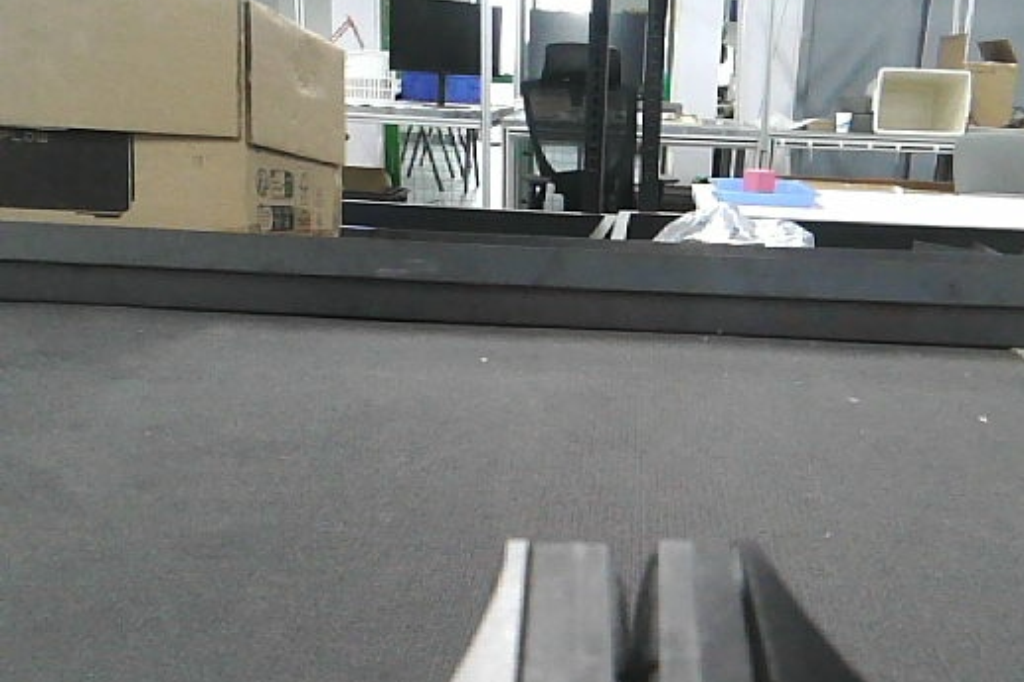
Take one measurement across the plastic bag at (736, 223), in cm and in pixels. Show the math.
Physical size ≈ 20.8 cm
Opposite edges: (671, 221), (800, 226)
Apparent size = √((800 - 671)² + (226 - 221)²) = 129 px
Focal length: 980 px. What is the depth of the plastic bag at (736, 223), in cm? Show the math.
Depth = focal length · physical size / apparent size = 980 · 20.8 / 129 = 158.0 cm
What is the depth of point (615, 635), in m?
0.095
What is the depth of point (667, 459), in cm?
61.8
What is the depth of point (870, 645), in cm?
42.6
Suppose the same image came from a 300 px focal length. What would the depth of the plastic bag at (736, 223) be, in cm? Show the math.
Depth = focal length · physical size / apparent size = 300 · 20.8 / 129 = 48.4 cm
